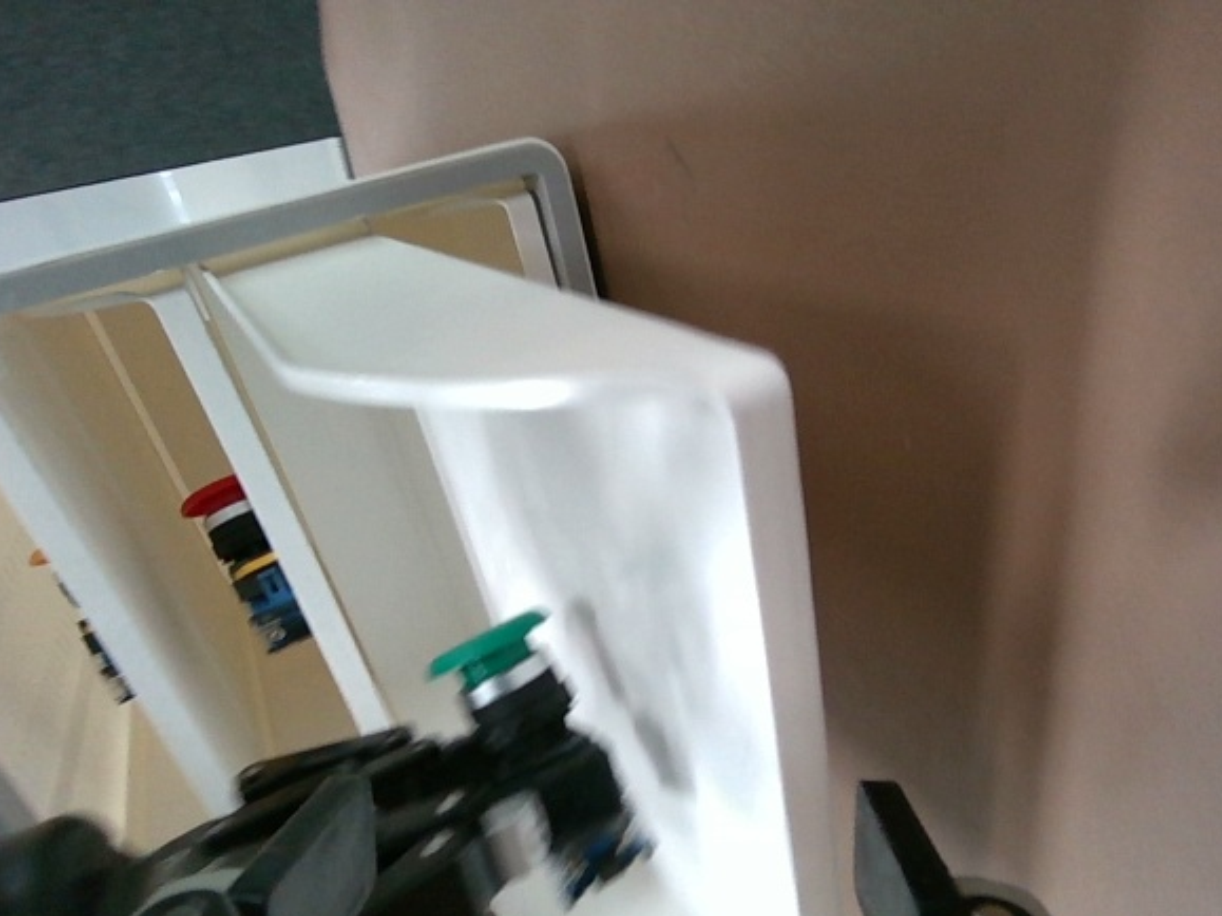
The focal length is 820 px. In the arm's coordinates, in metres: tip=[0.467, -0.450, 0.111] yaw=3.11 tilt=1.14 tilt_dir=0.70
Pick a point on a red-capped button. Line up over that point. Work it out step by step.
Red-capped button: pixel (220, 499)
Going straight down, the gripper lands at: (751, 742)
Gap right in the picture ≈ -0.254 m
Gap up in the picture ≈ -0.072 m (as if seen from straight overhead; perspective puts the point's pixel above the landing spot)
Picture right, in the arm's axes = (cos(yaw), sin(yaw)) = (cos(3.11), sin(3.11)) = (-1.000, 0.032)
Picture up, in the arm's axes = (-sin(yaw), cos(yaw)) = (-0.032, -1.000)
Move = gap right * picture right + gap up * picture up = -0.254 * (-1.000, 0.032) + (-0.072) * (-0.032, -1.000) = (0.256, 0.064) m
Target = tip + move = (0.467, -0.450) + (0.256, 0.064) = (0.723, -0.386) m
Length of the move = sqrt(0.256^2 + 0.064^2) = 0.264 m
Lined up before moving (within 0.02 m)? 0.264 >= 0.02, so no
